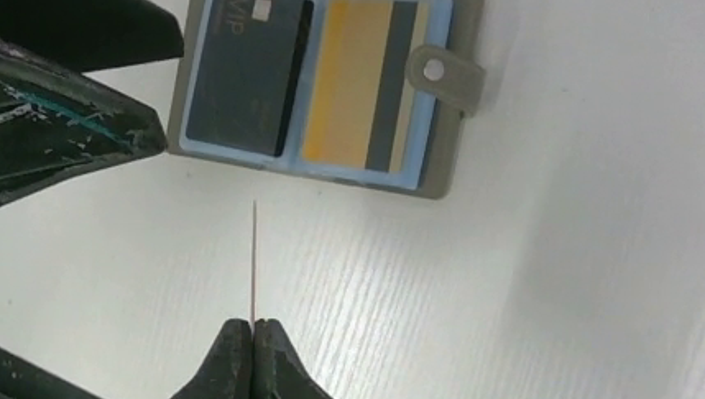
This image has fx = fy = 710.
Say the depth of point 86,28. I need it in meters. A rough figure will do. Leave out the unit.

0.23

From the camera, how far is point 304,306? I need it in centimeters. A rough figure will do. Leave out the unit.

38

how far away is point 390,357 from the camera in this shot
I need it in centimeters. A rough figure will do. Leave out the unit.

36

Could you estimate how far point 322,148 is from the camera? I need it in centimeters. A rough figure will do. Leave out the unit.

38

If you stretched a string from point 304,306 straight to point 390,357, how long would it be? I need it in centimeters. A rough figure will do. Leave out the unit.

5

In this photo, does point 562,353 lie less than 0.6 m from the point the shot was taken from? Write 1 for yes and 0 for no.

1

